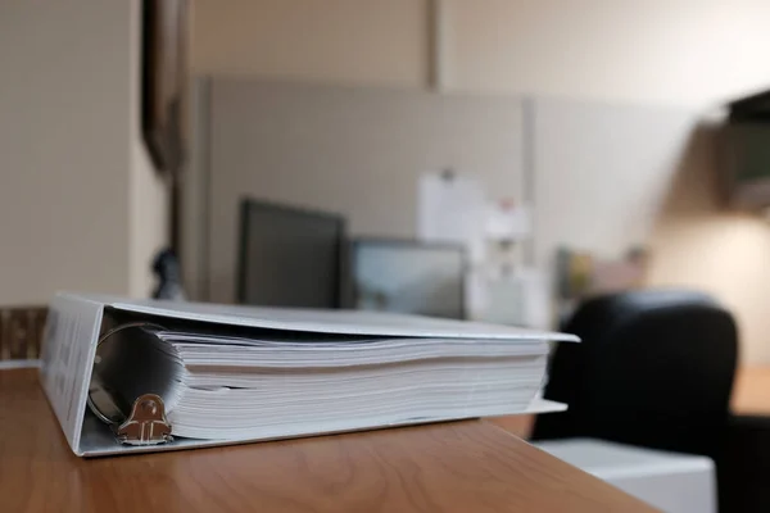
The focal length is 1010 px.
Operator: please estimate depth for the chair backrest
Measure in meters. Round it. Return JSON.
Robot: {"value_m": 2.5}
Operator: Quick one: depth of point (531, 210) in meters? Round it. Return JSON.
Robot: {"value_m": 4.1}
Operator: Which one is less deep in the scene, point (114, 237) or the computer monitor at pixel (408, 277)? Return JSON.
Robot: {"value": "point (114, 237)"}
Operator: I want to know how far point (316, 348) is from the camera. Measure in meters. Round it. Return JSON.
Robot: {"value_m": 1.3}
